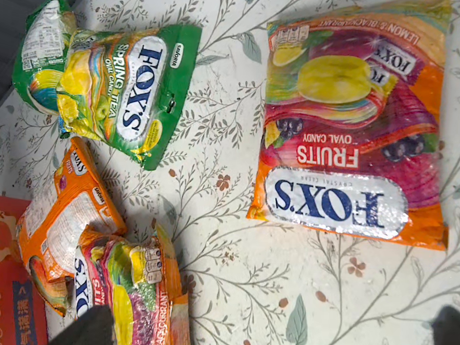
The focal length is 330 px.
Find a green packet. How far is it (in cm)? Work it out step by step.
Position in the image: (123, 85)
Edge pixels: (65, 67), (183, 101)
Span in the image = √((183 − 65)² + (101 − 67)²) = 123 px
Physical span ≈ 12.0 cm
Depth = focal length × physical span ÷ span in the image = 330 × 12.0 ÷ 123 = 32.2 cm
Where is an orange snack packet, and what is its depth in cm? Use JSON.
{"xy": [75, 204], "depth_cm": 34.6}
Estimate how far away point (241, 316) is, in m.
0.26
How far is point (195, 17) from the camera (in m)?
0.34
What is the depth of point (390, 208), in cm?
19.0
